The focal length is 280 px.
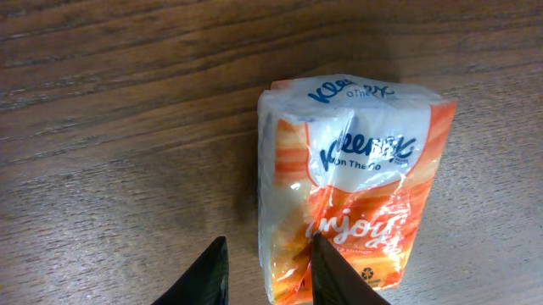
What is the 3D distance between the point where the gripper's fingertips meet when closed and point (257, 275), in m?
0.034

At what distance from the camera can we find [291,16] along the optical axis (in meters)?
0.079

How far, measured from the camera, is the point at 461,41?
0.308 feet

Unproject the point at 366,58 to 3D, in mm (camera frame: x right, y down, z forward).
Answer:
(31, -31, 89)

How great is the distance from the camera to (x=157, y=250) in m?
0.104

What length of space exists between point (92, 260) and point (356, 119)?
0.341 feet

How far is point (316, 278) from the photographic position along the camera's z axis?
8.4cm

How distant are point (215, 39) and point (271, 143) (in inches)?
1.37

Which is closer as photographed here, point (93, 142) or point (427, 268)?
point (93, 142)

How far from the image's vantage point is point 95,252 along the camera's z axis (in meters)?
0.099

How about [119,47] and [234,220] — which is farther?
[234,220]

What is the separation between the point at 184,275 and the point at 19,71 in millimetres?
68

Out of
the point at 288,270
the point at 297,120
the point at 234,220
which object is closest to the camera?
the point at 297,120

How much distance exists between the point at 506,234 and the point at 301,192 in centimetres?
14.6

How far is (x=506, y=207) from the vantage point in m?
0.138

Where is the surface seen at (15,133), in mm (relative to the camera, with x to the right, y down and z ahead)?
(-72, -6, 77)

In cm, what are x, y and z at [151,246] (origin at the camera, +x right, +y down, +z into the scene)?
(-4.5, 3.5, 10.3)

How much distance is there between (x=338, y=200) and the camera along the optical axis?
7.7cm

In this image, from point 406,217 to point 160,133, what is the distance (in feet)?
0.263

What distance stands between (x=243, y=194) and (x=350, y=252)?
41mm

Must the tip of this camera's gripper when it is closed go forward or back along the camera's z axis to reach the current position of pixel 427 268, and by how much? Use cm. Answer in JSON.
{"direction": "forward", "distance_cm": 5.1}

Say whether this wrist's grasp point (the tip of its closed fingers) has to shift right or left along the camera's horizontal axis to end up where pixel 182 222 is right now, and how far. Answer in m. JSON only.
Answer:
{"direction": "left", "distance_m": 0.032}

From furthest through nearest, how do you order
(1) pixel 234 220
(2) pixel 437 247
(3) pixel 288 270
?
(2) pixel 437 247
(1) pixel 234 220
(3) pixel 288 270

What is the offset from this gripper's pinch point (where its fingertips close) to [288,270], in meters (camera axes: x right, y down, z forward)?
(0.006, 0.003, -0.010)

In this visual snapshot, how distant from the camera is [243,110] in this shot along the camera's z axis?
88 millimetres

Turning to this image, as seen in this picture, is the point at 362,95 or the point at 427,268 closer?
the point at 362,95

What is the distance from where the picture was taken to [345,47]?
86 millimetres
